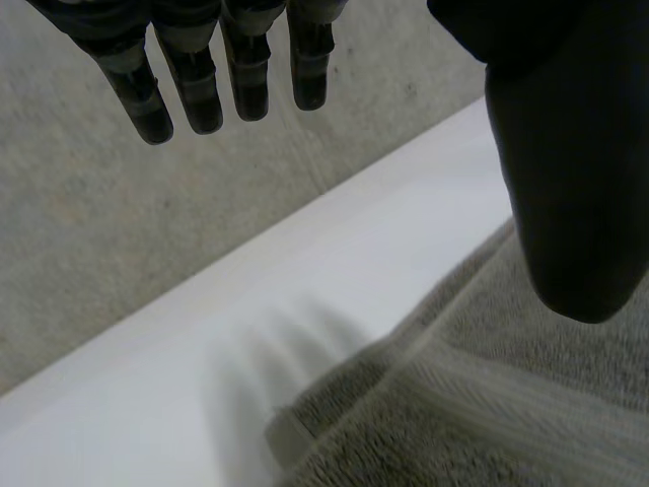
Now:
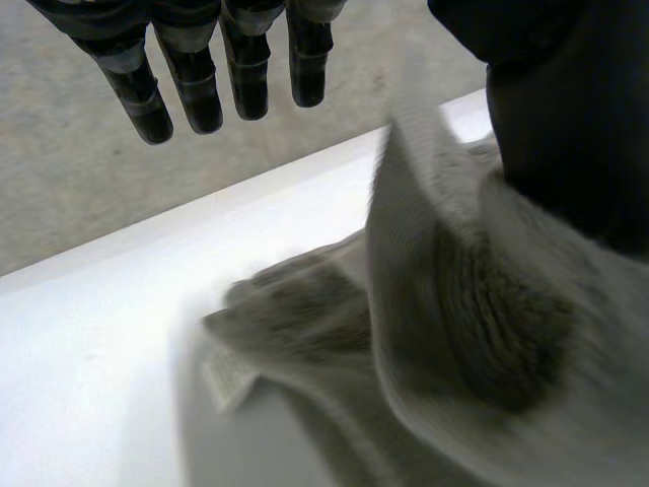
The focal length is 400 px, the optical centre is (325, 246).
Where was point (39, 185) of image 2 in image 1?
[93, 251]
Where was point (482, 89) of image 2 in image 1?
hidden
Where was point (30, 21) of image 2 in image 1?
[70, 86]
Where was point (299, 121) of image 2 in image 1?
[339, 142]
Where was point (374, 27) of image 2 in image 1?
[398, 38]
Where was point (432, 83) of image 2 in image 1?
[459, 84]
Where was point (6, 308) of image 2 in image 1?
[102, 390]
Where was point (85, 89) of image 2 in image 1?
[129, 145]
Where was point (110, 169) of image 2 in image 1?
[162, 223]
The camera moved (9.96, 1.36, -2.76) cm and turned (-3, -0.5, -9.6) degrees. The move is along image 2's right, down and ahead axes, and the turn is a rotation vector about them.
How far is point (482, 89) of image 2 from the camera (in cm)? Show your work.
Match in image 1: hidden, so can't triangulate
Depth by eye ≈ 75.1 cm
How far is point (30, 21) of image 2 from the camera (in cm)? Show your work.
Match in image 1: (70, 86)
Lens distortion: small
Corrected for the turn = (70, 86) rotated by (3, 0.5, 9.6) degrees = (101, 21)
Shift in x = 101 - 30 = 71 px
Pixels from centre = 101 - 325 = -224 px
Depth = (focal length × move right - pixels from centre × move ahead) / shift = (400 × 9.96 - (-224) × (-2.76)) / 71 = (3984 - 618.24) / 71 = 3365.76 / 71 = 47.4 cm
